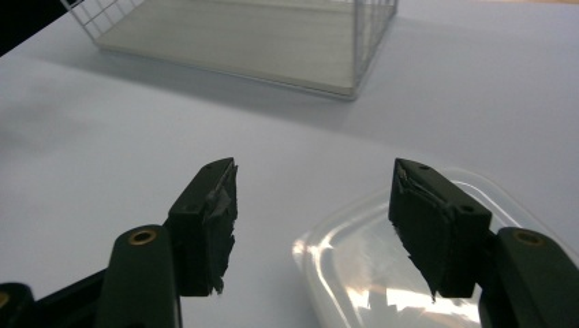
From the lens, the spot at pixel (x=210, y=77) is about 35.7 centimeters away.
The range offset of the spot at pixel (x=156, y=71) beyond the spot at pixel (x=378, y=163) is 12.8 centimeters.
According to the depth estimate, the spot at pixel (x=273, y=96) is 32.1 centimeters from the camera.
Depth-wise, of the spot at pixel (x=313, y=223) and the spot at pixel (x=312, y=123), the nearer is the spot at pixel (x=313, y=223).
